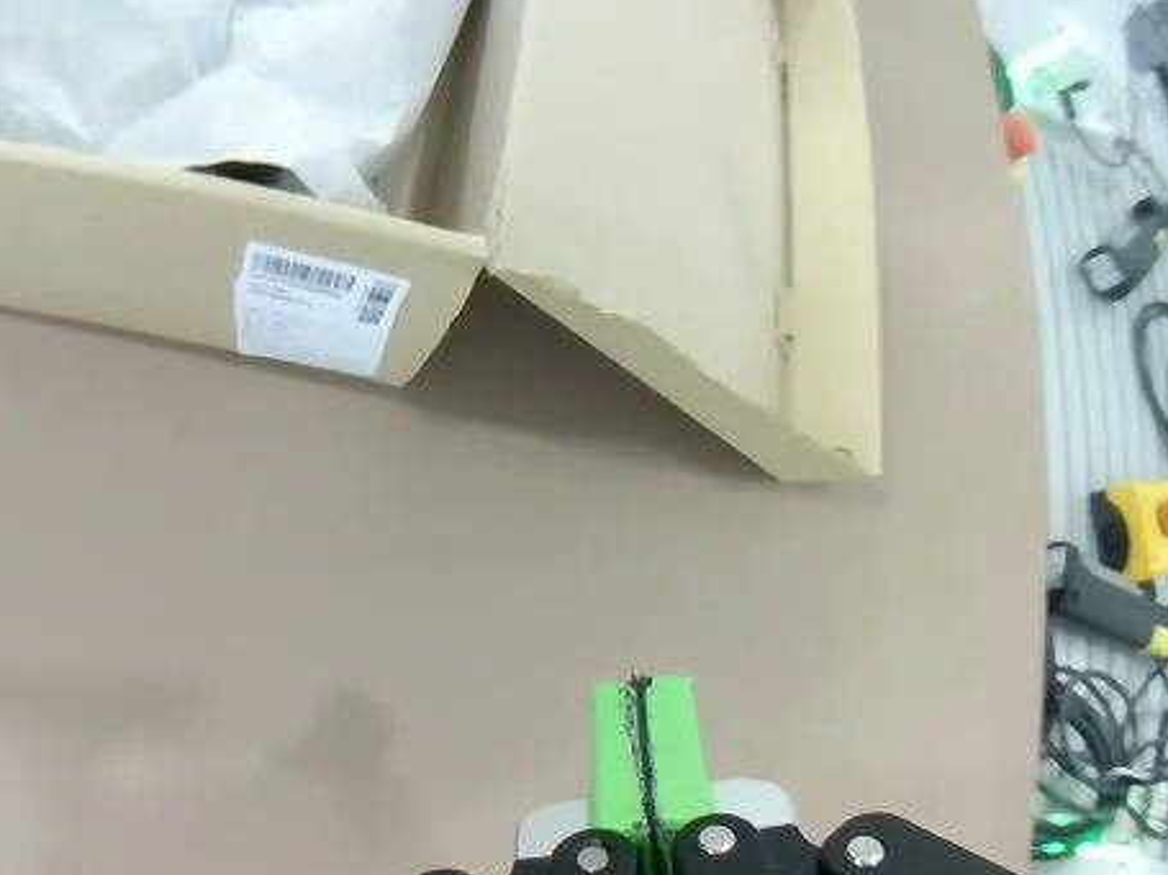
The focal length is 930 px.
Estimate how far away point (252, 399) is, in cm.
34.2
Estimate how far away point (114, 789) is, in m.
0.298
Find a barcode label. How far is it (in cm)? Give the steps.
Location: (319, 304)
Edges: (232, 294), (390, 330)
Size in pixels = √((390 − 232)² + (330 − 294)²) = 162 px
Real size ≈ 5.1 cm
Depth = focal length × real size ÷ size in pixels = 930 × 5.1 ÷ 162 = 29.3 cm
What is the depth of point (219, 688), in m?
0.318
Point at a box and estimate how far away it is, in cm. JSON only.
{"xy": [60, 214], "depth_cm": 23.9}
